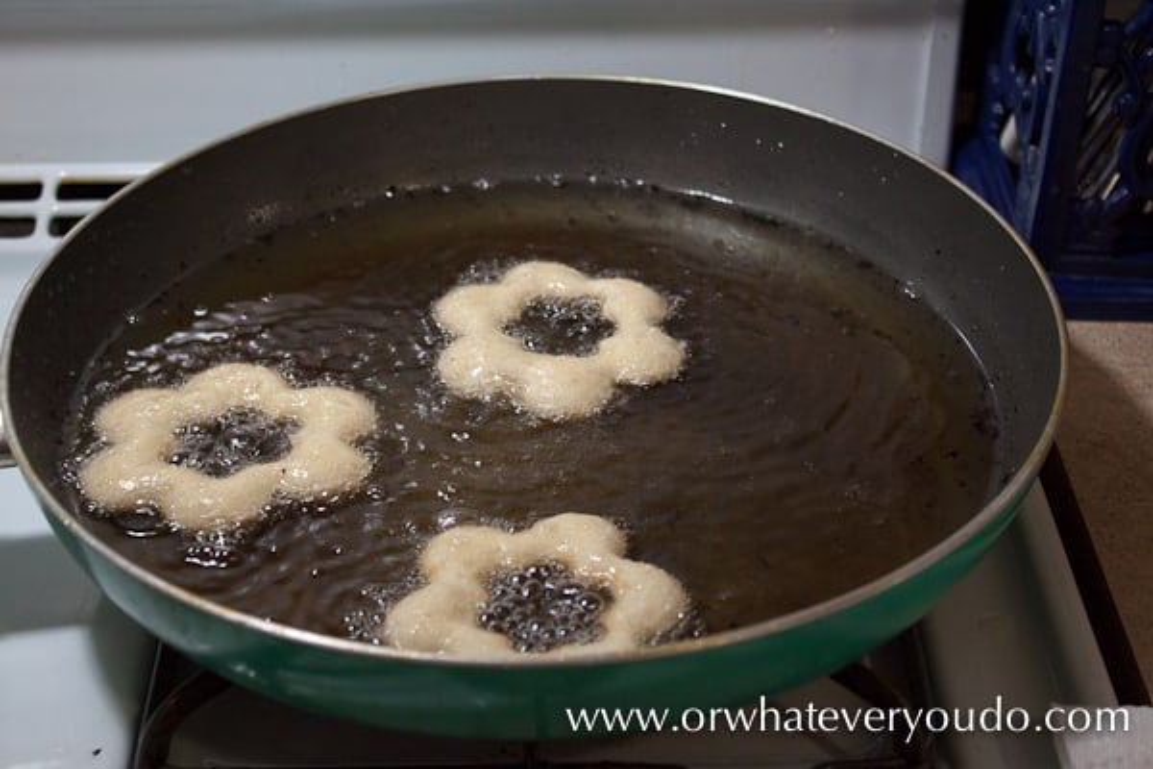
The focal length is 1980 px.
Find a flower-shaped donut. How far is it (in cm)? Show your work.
Position in the image: (519, 552)
Edge pixels: (385, 618), (677, 583)
Apparent span = √((677 - 385)² + (618 - 583)²) = 294 px
Actual span ≈ 8.3 cm
Distance from the camera = focal length × actual span / apparent span = 1980 × 8.3 / 294 = 55.9 cm
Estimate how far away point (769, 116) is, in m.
0.704
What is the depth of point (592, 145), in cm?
73.0
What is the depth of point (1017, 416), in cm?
62.6
